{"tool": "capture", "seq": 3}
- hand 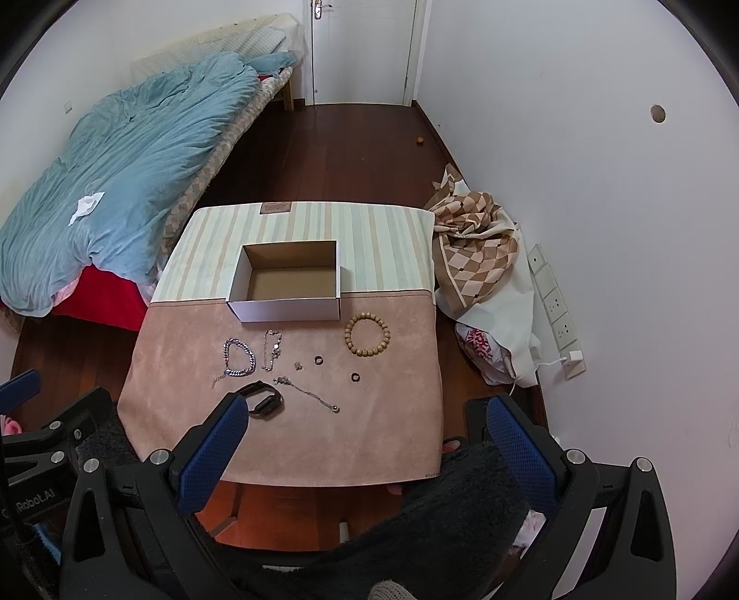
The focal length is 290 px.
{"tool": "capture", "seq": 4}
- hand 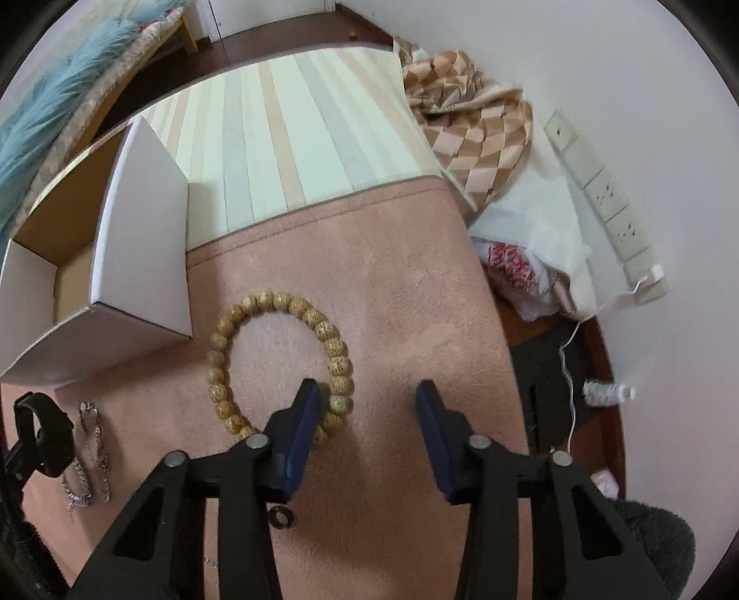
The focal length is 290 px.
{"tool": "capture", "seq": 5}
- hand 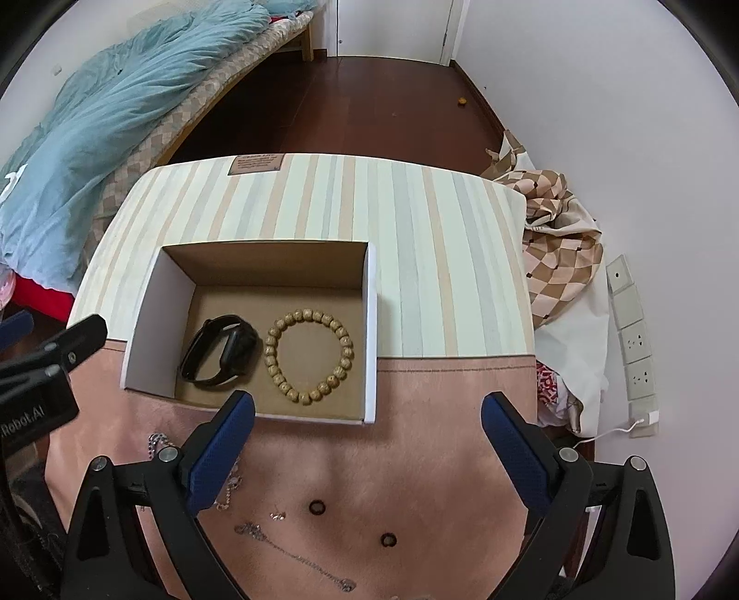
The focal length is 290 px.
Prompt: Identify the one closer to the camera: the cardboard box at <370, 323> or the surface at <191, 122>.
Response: cardboard box at <370, 323>

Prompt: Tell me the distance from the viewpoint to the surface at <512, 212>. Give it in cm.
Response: 32.5

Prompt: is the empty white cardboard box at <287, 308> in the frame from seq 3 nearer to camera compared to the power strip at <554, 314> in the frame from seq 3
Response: yes

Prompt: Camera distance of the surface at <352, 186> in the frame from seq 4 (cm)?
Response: 15.8

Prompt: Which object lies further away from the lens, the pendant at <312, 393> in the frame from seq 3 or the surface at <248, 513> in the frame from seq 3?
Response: surface at <248, 513> in the frame from seq 3

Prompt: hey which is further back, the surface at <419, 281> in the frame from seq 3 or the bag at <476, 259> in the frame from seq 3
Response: bag at <476, 259> in the frame from seq 3

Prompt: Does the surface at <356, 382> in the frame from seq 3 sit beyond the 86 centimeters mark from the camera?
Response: no

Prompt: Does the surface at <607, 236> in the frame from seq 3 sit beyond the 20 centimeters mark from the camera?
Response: yes

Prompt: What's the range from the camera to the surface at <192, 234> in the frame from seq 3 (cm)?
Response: 57.2

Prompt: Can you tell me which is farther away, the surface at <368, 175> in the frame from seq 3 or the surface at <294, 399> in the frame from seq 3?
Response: surface at <368, 175> in the frame from seq 3

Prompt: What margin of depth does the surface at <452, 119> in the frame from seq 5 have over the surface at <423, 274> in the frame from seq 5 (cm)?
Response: 88.4

